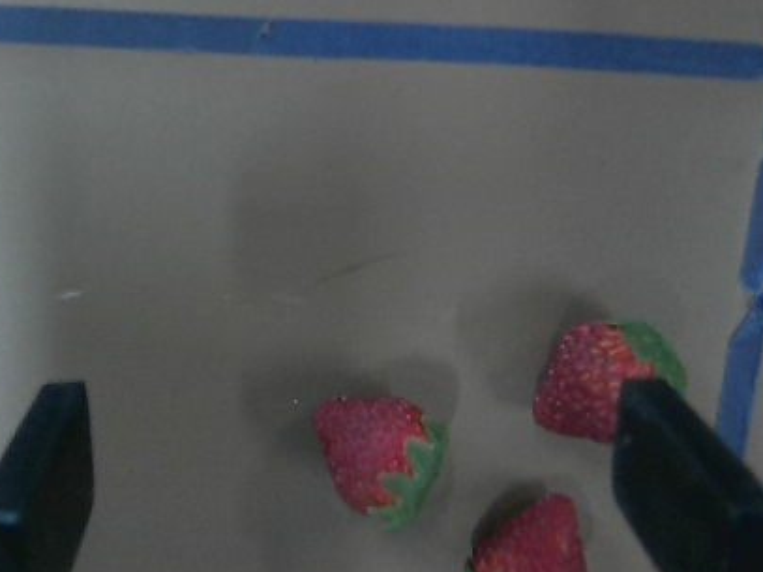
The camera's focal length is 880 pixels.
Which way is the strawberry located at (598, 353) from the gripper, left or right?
For the strawberry located at (598, 353), it's right.
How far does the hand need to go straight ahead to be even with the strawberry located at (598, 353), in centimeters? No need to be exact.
Approx. 6 centimeters.
